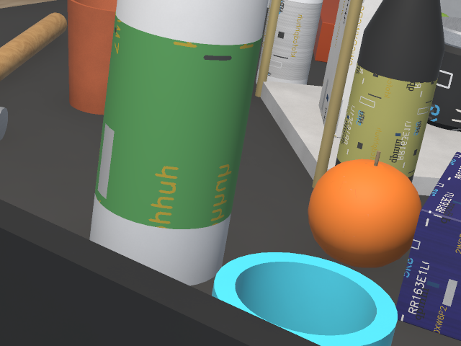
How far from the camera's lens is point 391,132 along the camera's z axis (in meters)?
0.705

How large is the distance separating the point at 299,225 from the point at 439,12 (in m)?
0.182

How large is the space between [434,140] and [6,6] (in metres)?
0.554

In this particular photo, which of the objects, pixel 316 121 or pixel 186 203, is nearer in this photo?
pixel 186 203

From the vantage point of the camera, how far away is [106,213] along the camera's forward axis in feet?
1.953

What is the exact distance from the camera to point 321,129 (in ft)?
2.869

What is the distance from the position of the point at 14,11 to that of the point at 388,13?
593 mm

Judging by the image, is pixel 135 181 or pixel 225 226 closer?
pixel 135 181

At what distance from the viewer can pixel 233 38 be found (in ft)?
1.797

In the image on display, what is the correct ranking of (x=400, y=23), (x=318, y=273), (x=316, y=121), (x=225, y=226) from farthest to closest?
(x=316, y=121) → (x=400, y=23) → (x=225, y=226) → (x=318, y=273)

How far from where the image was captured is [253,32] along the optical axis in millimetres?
559

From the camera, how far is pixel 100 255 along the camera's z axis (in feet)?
1.312

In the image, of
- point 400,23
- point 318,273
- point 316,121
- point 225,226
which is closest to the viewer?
point 318,273

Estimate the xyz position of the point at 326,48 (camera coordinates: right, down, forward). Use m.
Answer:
(0.113, -0.147, 1.150)

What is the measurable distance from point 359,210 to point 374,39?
13.7 cm

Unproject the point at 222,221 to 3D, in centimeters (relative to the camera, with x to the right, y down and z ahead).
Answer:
(-0.5, 3.0, 60.5)

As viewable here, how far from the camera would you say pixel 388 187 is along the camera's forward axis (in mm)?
634

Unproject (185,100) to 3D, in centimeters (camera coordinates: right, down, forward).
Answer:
(-2.6, -4.1, 55.3)

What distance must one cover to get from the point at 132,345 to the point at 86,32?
49.2cm

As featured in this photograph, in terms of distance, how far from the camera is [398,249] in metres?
0.640

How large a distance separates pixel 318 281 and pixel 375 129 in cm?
18.7

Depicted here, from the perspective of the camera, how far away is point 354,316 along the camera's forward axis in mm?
543
